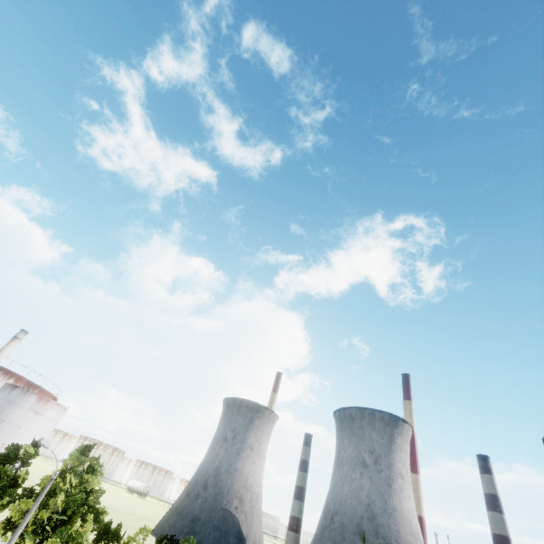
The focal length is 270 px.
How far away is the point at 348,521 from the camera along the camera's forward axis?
6644 centimetres

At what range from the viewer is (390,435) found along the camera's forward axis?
7900cm

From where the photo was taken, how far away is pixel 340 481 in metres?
75.3

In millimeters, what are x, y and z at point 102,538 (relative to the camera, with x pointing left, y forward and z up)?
(11631, 18656, -18277)

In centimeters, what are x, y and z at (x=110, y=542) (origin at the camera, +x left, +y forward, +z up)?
(1047, 1769, -1760)

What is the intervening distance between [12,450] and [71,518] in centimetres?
1490

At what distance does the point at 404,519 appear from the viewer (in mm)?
66250

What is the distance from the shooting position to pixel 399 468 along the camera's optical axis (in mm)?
74562

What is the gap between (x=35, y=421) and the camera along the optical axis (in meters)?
52.5

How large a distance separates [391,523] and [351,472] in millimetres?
12926

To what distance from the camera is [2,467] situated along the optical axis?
2822 centimetres

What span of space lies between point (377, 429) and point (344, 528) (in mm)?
25018

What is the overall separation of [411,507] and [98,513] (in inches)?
3078

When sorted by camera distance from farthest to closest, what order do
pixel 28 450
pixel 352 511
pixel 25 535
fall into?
pixel 352 511
pixel 28 450
pixel 25 535

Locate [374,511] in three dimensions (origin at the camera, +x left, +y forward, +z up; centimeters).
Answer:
(-2506, 6656, -5855)

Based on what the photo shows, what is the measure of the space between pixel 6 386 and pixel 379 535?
8680cm

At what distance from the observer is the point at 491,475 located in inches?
2717

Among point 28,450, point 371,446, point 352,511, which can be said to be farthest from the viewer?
point 371,446

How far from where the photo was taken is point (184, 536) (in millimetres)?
76875

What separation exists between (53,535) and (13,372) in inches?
3201

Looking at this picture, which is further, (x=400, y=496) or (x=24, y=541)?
(x=400, y=496)

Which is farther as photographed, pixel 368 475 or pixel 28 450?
pixel 368 475
